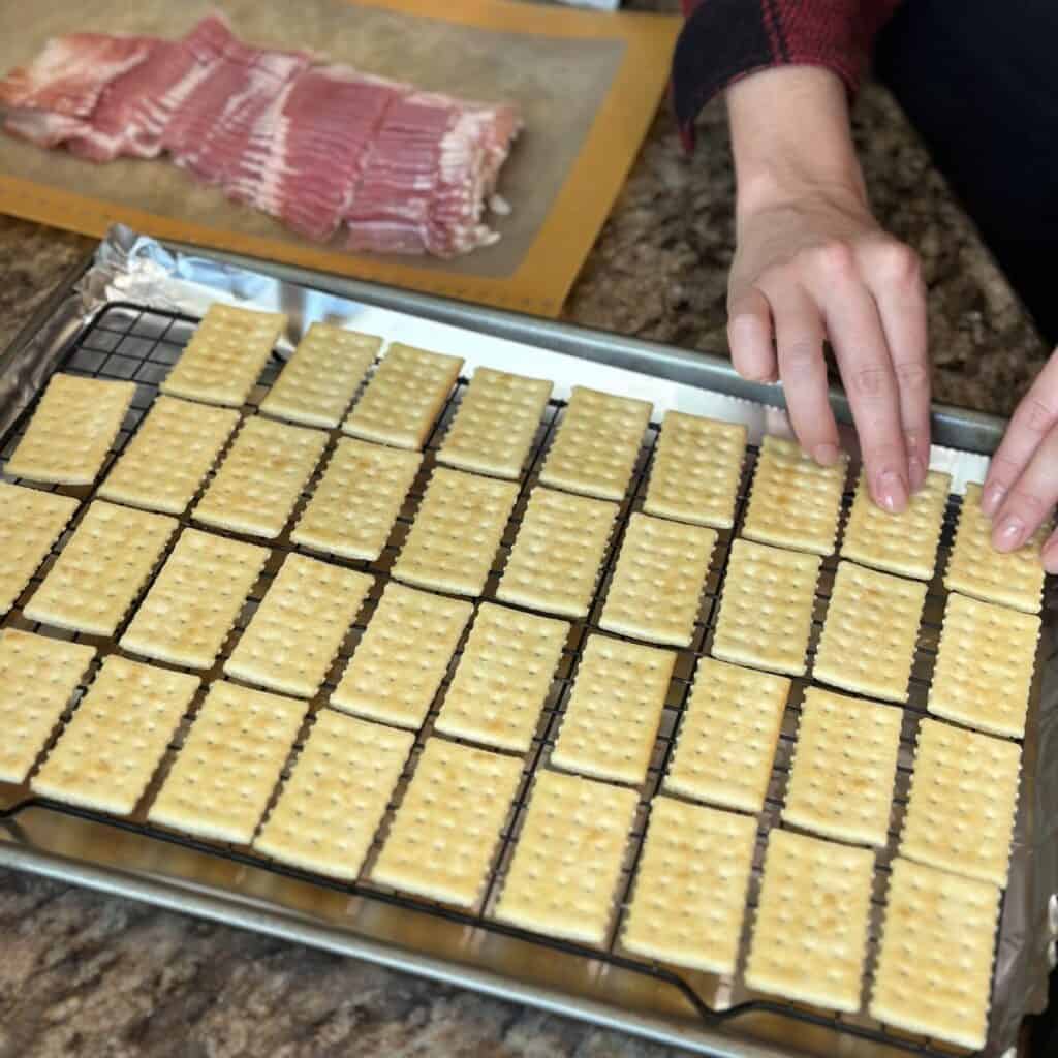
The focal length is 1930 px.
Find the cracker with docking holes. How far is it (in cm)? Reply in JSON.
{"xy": [936, 955], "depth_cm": 55.2}
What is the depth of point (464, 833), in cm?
56.5
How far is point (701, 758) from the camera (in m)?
0.58
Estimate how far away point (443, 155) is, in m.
0.80
